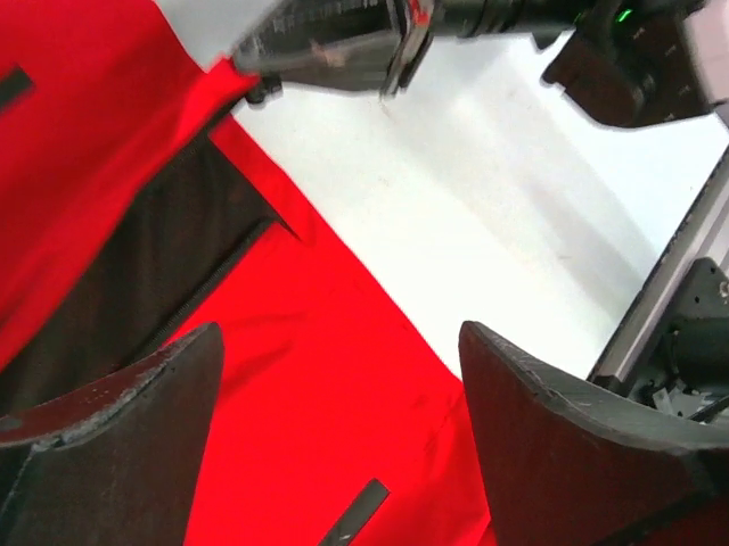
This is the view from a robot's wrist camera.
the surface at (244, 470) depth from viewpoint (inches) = 11.0
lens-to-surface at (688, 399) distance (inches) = 16.8
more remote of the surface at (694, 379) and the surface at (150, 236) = surface at (694, 379)
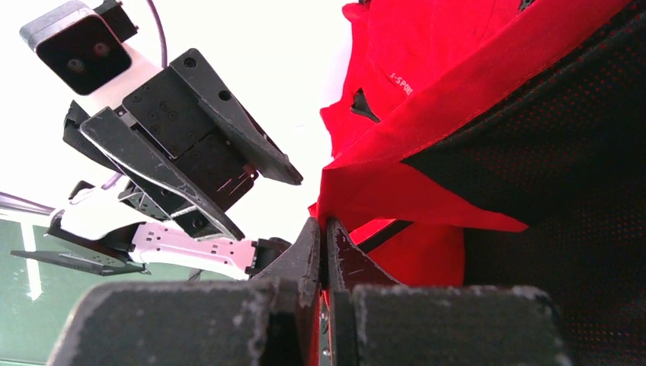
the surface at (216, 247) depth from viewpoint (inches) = 21.7
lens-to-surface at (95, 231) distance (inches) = 18.2
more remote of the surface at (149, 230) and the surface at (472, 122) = surface at (149, 230)
